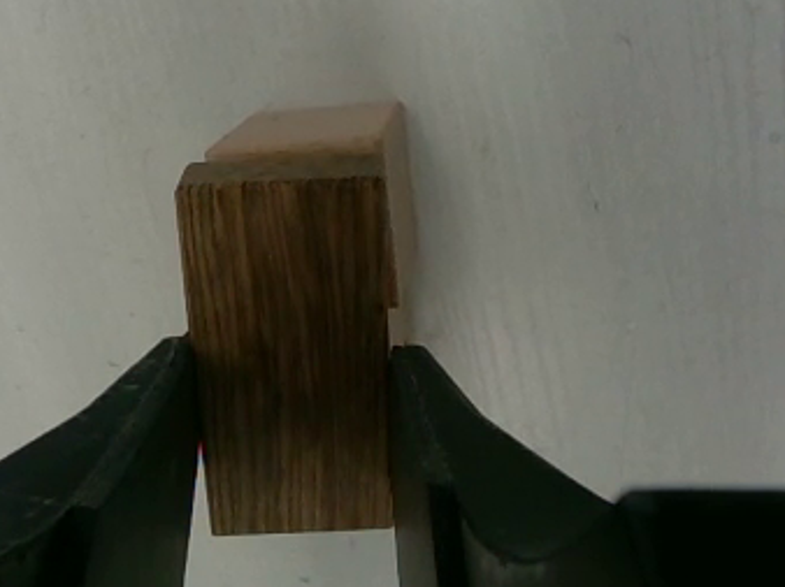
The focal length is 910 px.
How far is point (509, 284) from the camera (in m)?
0.176
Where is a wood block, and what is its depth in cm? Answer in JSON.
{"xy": [293, 214], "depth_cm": 12.6}
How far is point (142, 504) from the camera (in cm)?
10.1
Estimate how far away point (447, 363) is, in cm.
18.4
